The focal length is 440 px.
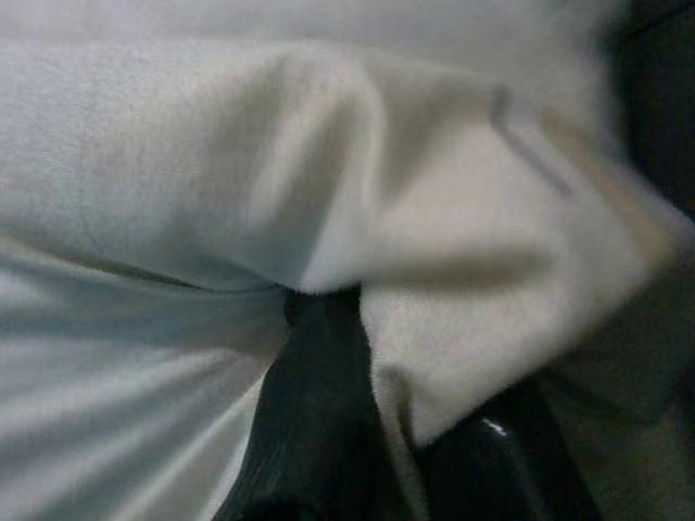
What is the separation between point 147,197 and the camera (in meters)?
0.061

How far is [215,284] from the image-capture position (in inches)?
3.20

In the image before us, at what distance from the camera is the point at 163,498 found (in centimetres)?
8.5

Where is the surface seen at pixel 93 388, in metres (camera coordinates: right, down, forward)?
(-0.049, 0.025, 0.086)

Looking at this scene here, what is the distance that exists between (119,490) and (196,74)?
7.9 centimetres

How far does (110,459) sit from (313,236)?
62 millimetres

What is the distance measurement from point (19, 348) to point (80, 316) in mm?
15

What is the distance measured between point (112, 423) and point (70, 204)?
4.5cm

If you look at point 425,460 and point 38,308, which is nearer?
point 425,460

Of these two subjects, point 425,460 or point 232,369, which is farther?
point 232,369

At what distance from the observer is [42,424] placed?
0.276ft

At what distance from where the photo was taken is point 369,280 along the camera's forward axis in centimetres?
6.2

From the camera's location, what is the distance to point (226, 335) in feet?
0.294

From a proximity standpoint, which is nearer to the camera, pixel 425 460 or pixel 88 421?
pixel 425 460

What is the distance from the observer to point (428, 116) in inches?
2.52

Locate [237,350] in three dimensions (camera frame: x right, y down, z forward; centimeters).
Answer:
(-2.3, 1.9, 9.1)

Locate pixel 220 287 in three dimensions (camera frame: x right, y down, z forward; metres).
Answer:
(-0.023, 0.006, 0.083)

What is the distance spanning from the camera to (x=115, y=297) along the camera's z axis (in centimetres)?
7.9

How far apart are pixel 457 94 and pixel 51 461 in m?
0.098

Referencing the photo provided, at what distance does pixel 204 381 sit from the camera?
8.9cm

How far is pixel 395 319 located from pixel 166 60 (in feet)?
0.160
